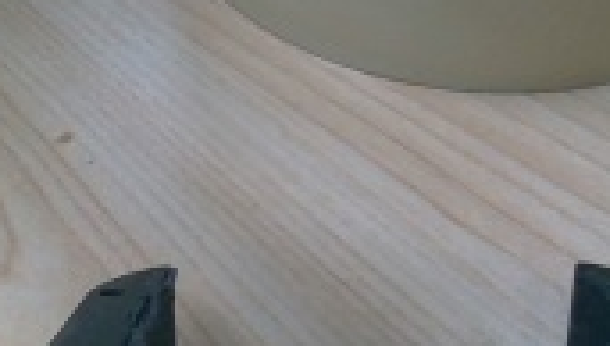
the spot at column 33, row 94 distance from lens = 14.3 centimetres
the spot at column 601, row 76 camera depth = 14.1 centimetres
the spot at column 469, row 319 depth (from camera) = 11.4 centimetres
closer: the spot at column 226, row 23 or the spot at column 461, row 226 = the spot at column 461, row 226
